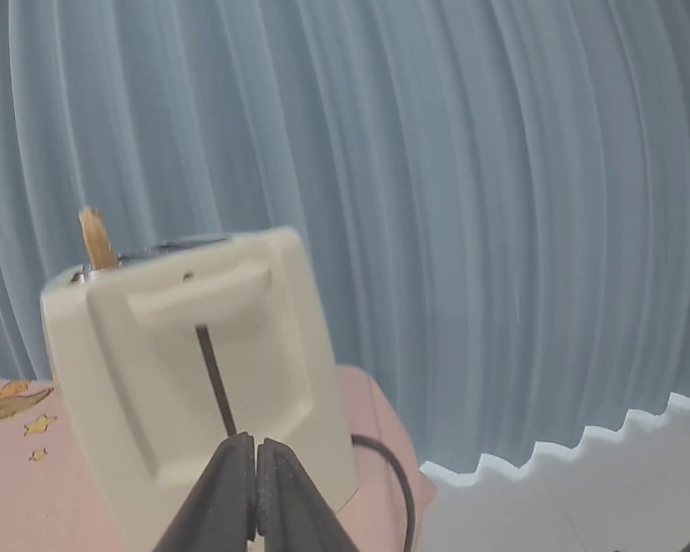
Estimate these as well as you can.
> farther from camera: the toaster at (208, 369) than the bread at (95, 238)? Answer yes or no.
no
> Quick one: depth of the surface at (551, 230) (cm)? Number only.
81.5
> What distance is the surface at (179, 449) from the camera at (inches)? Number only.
4.4
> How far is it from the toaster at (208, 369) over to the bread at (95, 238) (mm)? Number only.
96
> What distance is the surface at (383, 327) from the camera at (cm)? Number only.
89.1
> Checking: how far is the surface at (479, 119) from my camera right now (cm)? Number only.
74.7
